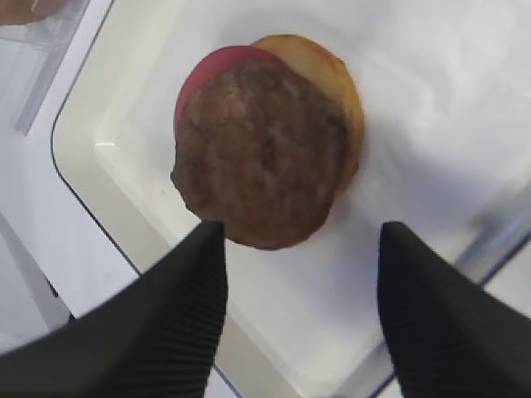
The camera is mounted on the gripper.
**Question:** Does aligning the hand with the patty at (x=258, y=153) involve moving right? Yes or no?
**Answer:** no

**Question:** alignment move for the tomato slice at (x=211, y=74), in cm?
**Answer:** left 4.6 centimeters, then up 1.4 centimeters

